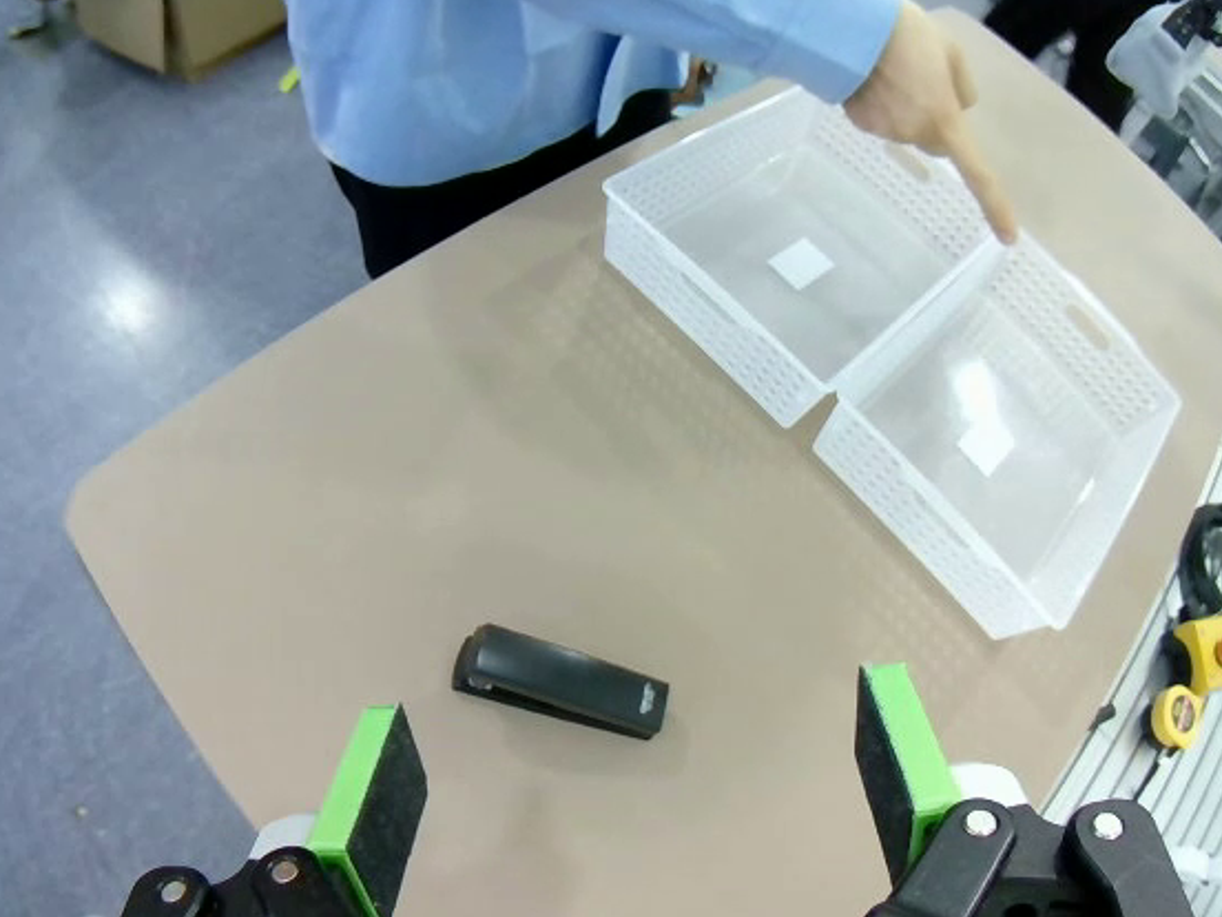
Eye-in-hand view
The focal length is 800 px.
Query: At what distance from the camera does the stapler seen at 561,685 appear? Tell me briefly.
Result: The estimated depth of the stapler seen at 561,685 from the camera is 412 mm.
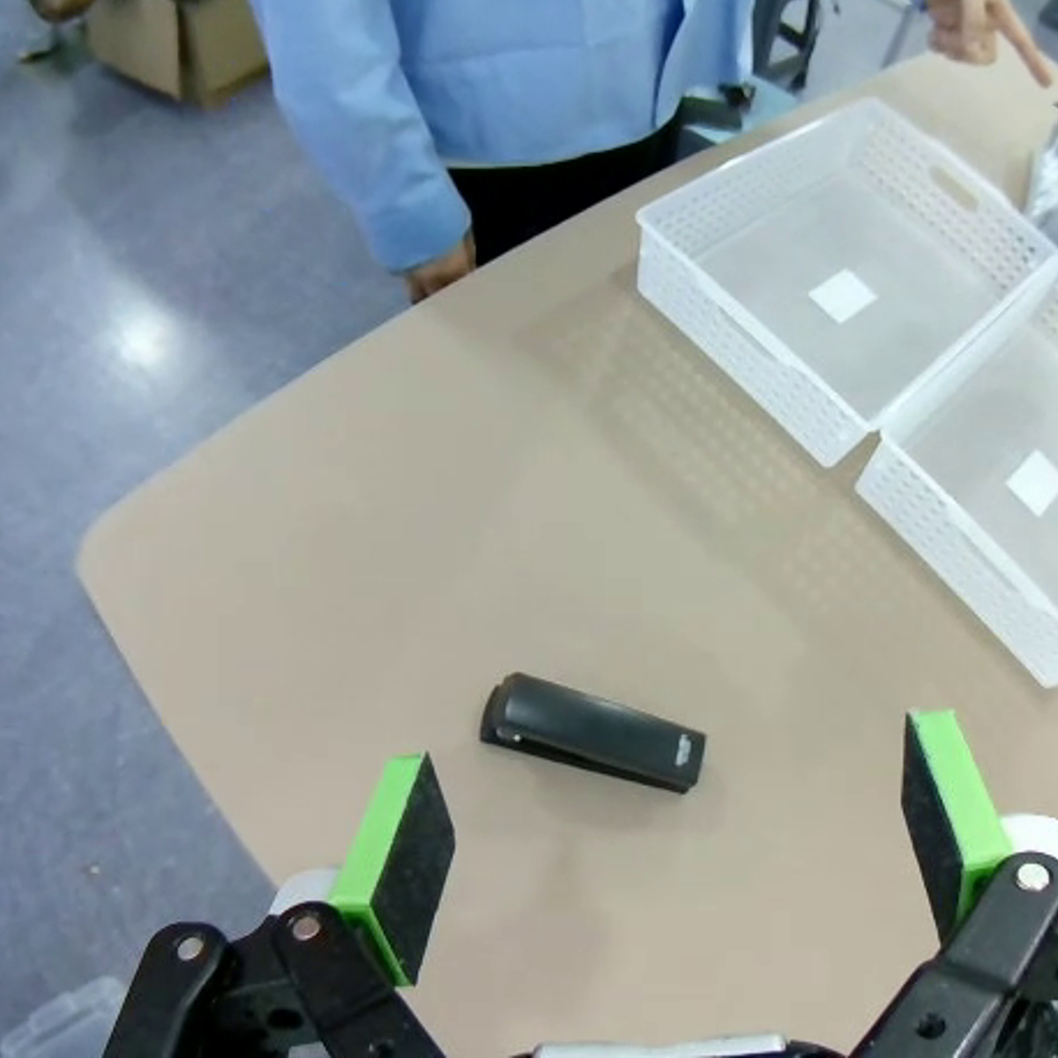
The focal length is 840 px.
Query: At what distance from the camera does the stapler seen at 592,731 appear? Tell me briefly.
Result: The estimated depth of the stapler seen at 592,731 from the camera is 414 mm.
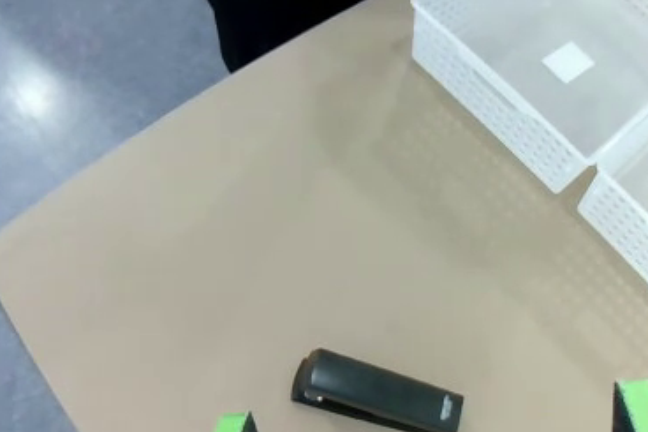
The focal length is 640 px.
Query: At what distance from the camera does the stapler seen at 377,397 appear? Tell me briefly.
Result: The estimated depth of the stapler seen at 377,397 from the camera is 413 mm.
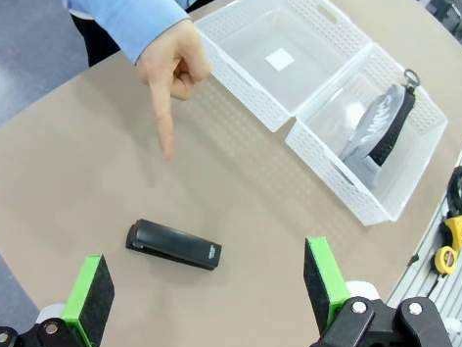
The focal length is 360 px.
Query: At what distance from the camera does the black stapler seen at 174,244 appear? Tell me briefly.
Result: The estimated depth of the black stapler seen at 174,244 from the camera is 413 mm.
